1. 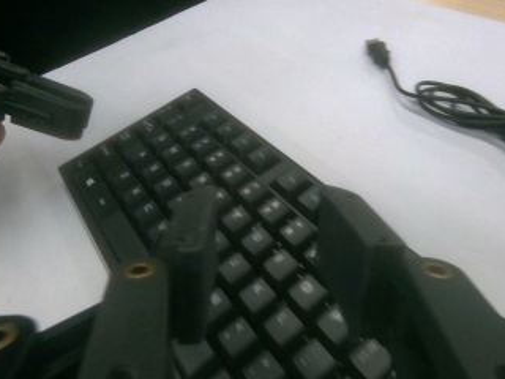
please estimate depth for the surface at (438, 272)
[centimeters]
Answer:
6.9 cm
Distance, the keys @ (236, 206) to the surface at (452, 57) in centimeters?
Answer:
24.8 cm
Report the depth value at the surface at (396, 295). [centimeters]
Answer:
7.1 cm
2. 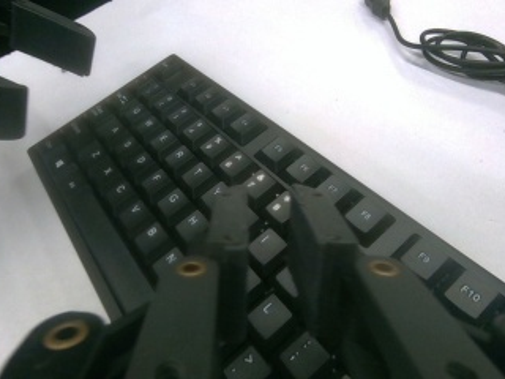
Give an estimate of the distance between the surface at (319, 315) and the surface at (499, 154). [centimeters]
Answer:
16.4 cm
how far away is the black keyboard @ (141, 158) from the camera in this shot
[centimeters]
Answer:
19.8 cm
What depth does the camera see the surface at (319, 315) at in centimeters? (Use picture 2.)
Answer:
7.9 cm
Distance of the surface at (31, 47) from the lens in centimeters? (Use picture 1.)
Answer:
42.1 cm
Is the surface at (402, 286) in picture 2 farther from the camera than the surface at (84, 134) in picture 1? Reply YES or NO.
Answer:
NO
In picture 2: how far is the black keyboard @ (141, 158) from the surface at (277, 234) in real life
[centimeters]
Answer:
9.6 cm
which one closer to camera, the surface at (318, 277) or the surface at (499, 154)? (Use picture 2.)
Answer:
the surface at (318, 277)
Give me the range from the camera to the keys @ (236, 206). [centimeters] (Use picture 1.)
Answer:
20.2 cm
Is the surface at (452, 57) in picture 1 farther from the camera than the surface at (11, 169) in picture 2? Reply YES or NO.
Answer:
YES
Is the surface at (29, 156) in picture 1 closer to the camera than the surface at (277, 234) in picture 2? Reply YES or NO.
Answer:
NO
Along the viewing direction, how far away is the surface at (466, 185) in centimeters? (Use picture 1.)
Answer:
21.9 cm
